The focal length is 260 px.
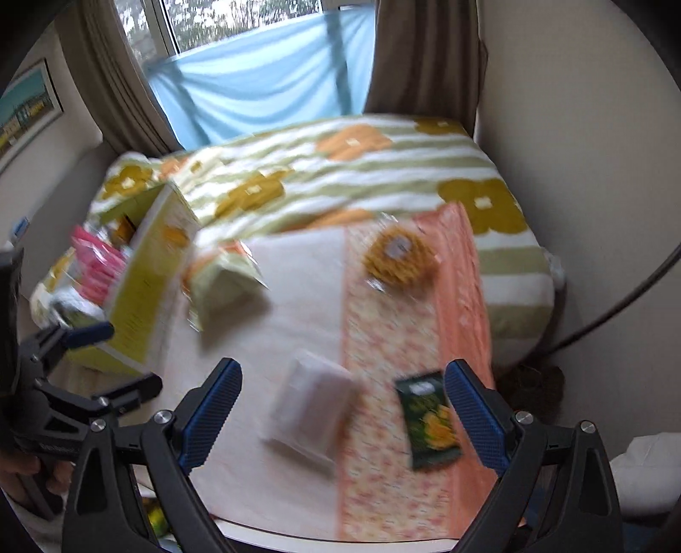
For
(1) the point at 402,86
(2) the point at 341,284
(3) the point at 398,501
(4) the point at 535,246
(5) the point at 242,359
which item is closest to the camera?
(3) the point at 398,501

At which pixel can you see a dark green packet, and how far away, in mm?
(429, 426), 217 mm

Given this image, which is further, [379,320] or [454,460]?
[379,320]

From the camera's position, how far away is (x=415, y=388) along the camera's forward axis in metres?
0.241

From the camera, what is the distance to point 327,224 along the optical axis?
2.109 ft

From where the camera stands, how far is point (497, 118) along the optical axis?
30.12 inches

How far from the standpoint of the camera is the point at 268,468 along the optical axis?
21.2cm

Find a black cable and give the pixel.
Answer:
[616, 311]

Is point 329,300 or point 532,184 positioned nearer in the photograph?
point 329,300

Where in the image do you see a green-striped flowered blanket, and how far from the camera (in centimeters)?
(341,170), 77.7 centimeters

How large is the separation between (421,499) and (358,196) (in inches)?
26.96

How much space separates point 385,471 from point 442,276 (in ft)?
0.754

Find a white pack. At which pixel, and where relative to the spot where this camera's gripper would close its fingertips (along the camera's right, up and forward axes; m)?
(311, 409), offset (-0.030, -0.080, 0.105)

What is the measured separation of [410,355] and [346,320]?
83mm

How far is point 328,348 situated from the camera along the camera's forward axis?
0.914 feet

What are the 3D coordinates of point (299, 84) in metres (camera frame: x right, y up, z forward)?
(-0.225, 1.103, 1.073)

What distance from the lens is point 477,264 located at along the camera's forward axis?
0.269 metres

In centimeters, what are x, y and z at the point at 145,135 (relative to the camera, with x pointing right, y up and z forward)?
(-115.6, 91.1, 101.2)

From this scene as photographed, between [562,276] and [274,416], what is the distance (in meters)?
0.791

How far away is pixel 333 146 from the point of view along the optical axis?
87.0 centimetres

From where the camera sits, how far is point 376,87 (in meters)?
0.940
